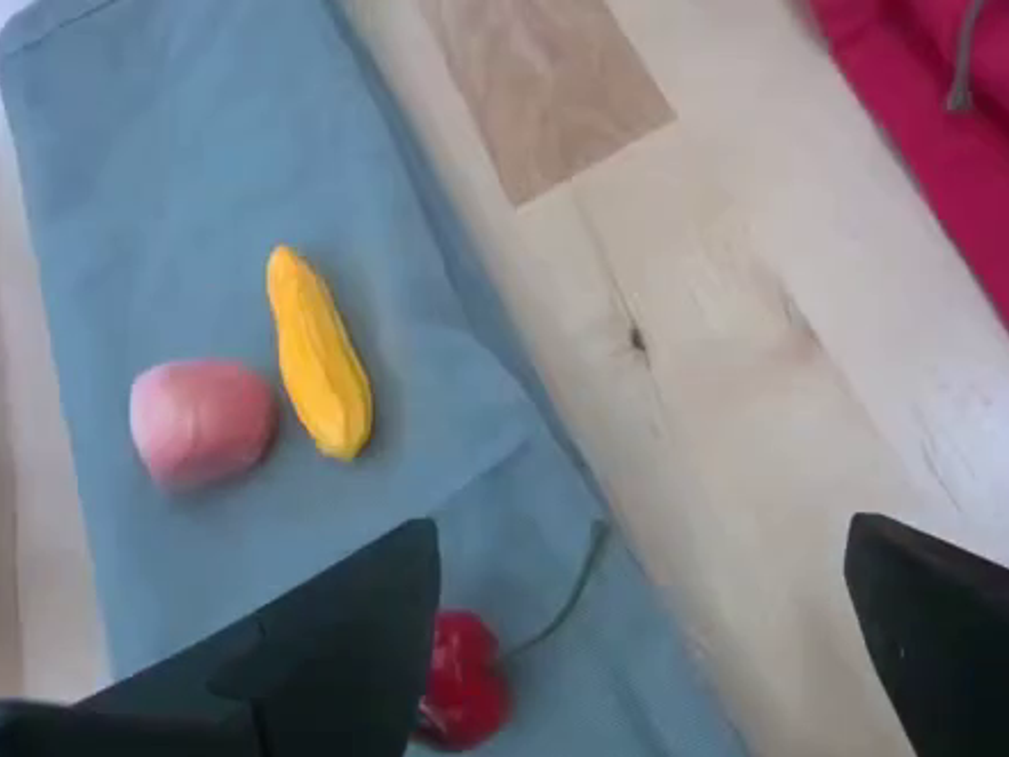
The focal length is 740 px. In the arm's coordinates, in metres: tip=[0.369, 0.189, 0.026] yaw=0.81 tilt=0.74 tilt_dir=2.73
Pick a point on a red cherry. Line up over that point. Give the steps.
Red cherry: pixel (451, 678)
Going straight down, the gripper lands at: (688, 572)
Gap right in the picture ≈ -0.039 m
Gap up in the picture ≈ -0.020 m
Picture right, in the arm's axes = (cos(yaw), sin(yaw)) = (cos(0.81), sin(0.81)) = (0.689, 0.724)
Picture up, in the arm's axes = (-sin(yaw), cos(yaw)) = (-0.724, 0.689)
Move = gap right · picture right + gap up · picture up = -0.039 · (0.689, 0.724) + (-0.020) · (-0.724, 0.689) = (-0.012, -0.042) m
Goal = tip + move = (0.369, 0.189) + (-0.012, -0.042) = (0.357, 0.147) m
Length of the move = √((-0.012)² + (-0.042)²) = 0.044 m
Lined up before moving (within 0.02 m)? 0.044 ≥ 0.02, so no
